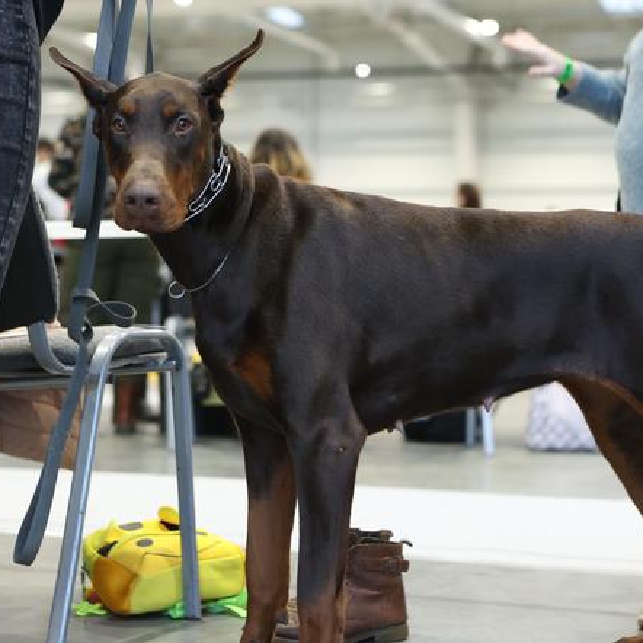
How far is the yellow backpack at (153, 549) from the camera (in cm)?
286.1
